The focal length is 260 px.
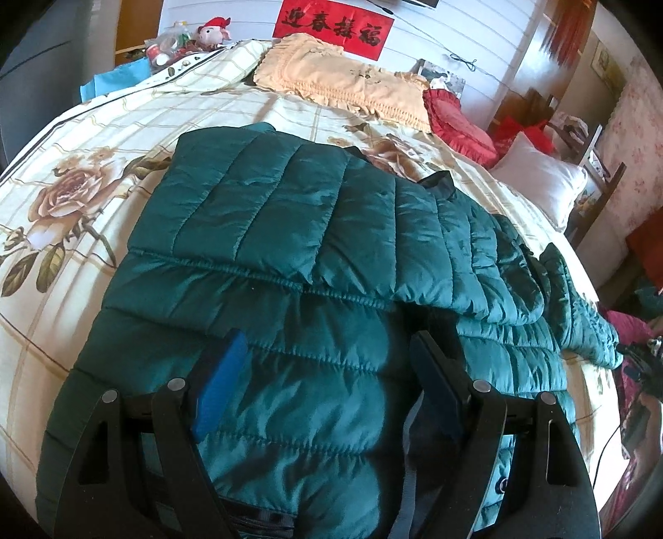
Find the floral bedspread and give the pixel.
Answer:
[74, 199]

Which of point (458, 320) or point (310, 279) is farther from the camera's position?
point (458, 320)

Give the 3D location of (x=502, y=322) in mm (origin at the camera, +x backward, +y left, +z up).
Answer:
(-184, -154, -45)

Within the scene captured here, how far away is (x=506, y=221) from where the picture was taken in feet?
1.00

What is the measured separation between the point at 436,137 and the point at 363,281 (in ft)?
2.80

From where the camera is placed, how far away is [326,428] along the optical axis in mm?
109

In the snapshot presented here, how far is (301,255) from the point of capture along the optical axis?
0.15 metres

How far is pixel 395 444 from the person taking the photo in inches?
4.27

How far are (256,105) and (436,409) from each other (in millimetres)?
572

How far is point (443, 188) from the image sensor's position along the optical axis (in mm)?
299

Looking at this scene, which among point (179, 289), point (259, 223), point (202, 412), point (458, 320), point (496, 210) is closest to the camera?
point (202, 412)

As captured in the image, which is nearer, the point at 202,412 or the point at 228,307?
the point at 202,412

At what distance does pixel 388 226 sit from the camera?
0.597 ft

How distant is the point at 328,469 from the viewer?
95 mm

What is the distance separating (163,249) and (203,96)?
529mm

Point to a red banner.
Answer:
(331,25)

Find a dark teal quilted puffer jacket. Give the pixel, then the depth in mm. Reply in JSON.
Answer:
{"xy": [289, 257], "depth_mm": 152}

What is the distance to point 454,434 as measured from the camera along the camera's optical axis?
0.06m

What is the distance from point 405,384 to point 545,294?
24.2 cm

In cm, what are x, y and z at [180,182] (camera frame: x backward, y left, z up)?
(-17.1, 11.8, 7.1)
